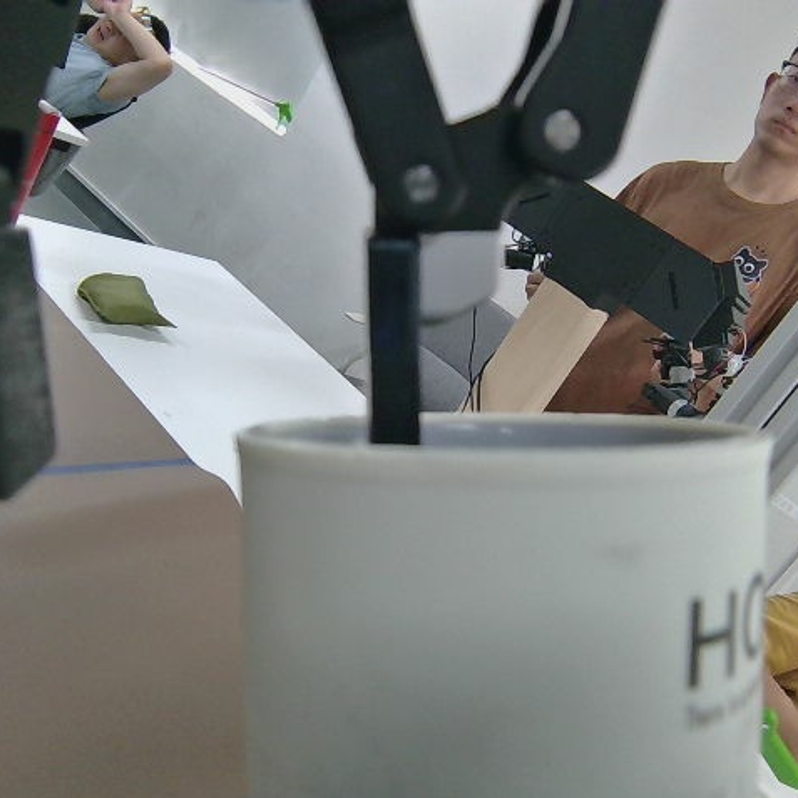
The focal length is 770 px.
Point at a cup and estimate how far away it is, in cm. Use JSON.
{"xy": [507, 609], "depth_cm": 10.3}
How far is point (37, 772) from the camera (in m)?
0.42
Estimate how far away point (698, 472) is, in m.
0.11
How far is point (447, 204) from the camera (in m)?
0.11
